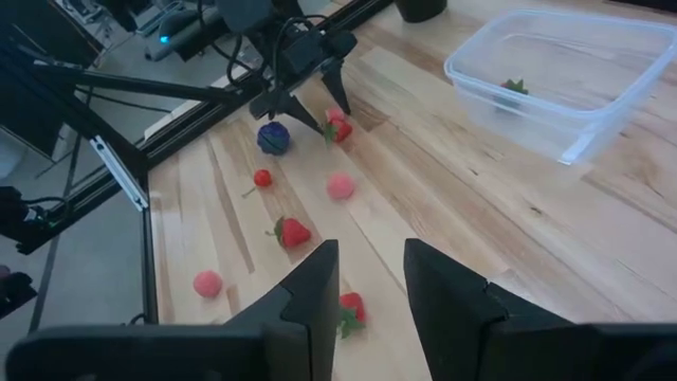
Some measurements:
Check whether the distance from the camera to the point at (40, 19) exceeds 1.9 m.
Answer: yes
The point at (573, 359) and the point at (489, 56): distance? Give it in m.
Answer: From the point at (573, 359) to the point at (489, 56) it is 0.426 m.
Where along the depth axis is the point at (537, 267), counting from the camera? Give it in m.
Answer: The point at (537, 267) lies at roughly 0.296 m from the camera.
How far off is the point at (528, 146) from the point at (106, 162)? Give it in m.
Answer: The vector from the point at (106, 162) to the point at (528, 146) has a length of 0.659 m.
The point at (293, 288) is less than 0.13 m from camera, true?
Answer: yes
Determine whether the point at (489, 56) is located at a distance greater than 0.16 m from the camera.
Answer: yes
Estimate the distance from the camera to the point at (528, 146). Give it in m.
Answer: Seen from the camera, the point at (528, 146) lies at a depth of 0.372 m.
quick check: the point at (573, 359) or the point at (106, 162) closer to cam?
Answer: Checking the point at (573, 359) against the point at (106, 162), the one with less depth is the point at (573, 359).
